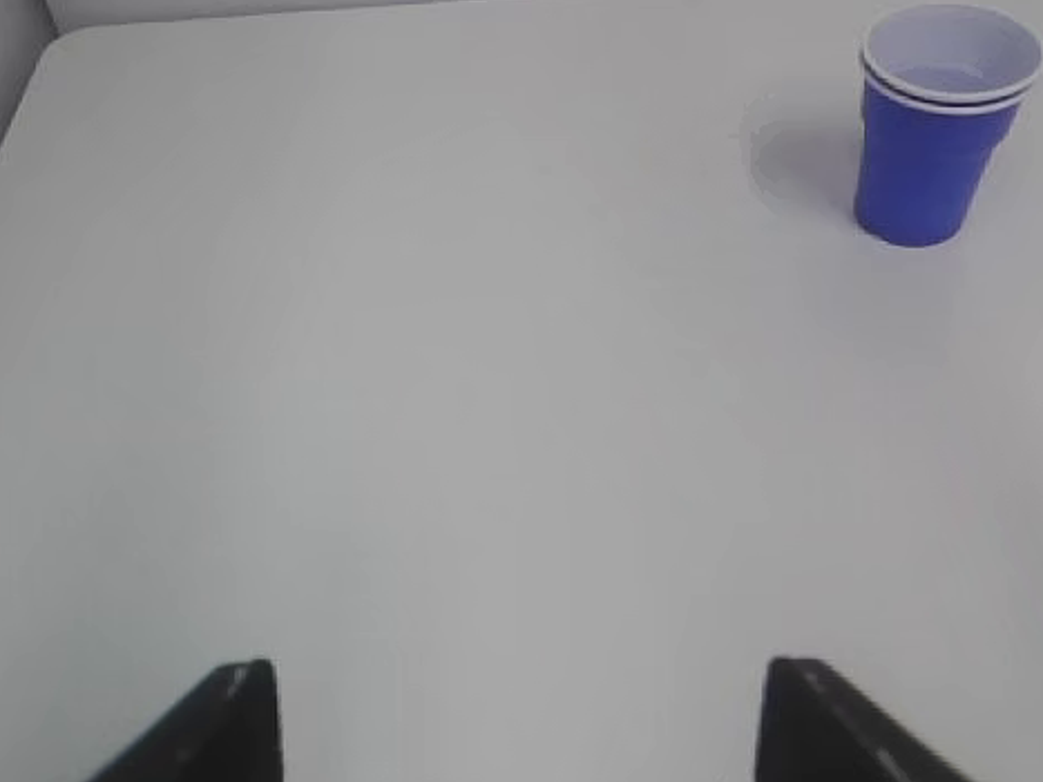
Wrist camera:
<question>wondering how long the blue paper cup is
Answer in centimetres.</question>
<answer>10</answer>
